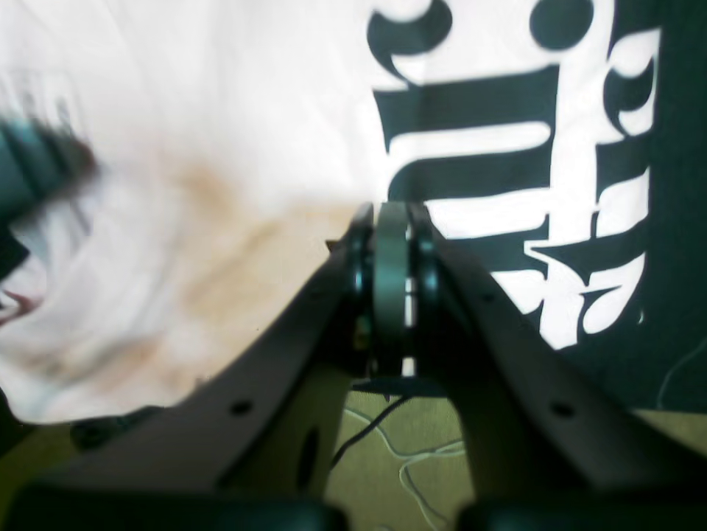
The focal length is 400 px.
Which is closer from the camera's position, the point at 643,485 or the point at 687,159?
the point at 643,485

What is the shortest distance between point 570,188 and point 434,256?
10.4cm

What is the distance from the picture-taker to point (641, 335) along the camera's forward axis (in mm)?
174

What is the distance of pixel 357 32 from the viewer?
0.158 metres

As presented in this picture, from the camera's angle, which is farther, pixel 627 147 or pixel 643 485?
pixel 627 147

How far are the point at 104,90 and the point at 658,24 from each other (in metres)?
0.226

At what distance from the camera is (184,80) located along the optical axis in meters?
0.178

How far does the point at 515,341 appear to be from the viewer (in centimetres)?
6.8

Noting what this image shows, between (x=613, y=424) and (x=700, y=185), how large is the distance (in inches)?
6.17

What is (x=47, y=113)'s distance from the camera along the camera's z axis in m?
0.194

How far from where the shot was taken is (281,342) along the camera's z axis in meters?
0.073

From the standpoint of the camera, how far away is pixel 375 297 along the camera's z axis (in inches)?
3.61

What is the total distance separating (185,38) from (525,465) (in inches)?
7.56

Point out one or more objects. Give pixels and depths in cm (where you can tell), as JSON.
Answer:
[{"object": "T-shirt", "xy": [185, 147], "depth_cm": 18.1}, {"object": "lettering", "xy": [487, 147]}]

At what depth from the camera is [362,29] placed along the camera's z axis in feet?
0.519

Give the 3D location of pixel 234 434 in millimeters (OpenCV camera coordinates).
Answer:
(-15, 22, 56)

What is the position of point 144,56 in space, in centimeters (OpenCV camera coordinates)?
(-8.6, -8.7, 17.9)

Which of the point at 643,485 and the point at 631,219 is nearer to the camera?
the point at 643,485
